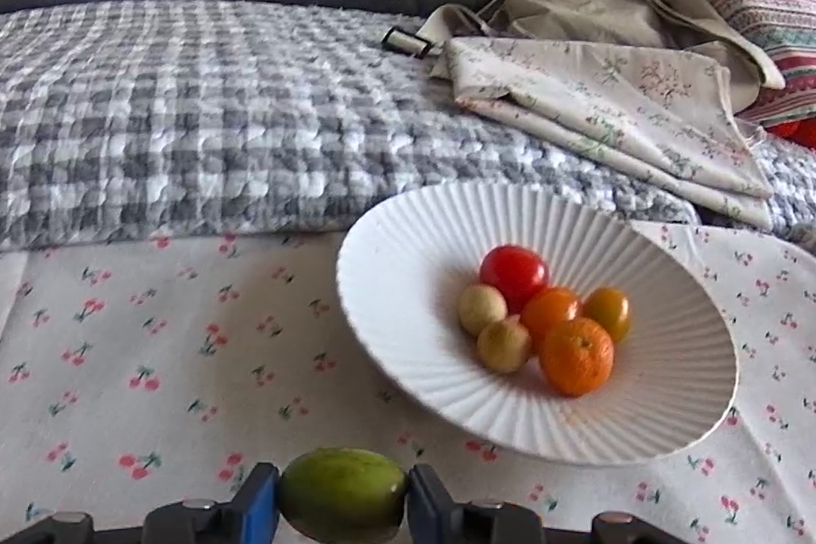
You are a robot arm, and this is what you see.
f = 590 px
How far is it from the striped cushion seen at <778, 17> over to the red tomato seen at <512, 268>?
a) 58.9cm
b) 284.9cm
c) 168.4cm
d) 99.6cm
a)
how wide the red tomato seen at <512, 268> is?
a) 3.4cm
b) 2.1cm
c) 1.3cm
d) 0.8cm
a)
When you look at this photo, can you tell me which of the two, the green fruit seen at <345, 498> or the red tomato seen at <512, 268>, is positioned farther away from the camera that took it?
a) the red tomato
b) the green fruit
a)
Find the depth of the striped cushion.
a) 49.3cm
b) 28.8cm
a)
